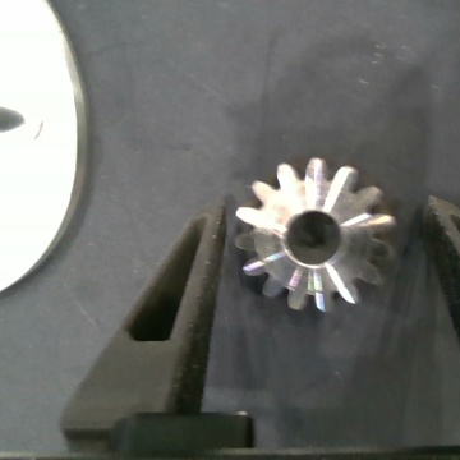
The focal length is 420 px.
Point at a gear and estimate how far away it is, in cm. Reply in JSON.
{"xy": [314, 243], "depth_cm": 11.8}
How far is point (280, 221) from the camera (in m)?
0.114
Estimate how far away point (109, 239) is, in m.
0.144
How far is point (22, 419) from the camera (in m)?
0.168
